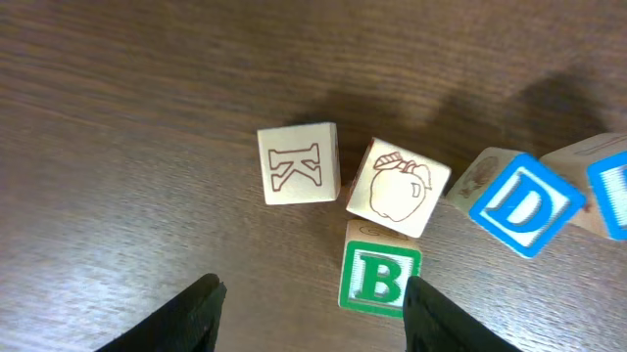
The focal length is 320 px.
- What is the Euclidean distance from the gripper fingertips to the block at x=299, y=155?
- Around 2.1 in
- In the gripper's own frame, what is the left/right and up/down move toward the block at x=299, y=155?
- Left: 0.2 in / up: 1.0 in
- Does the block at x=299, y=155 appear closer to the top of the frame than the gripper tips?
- Yes
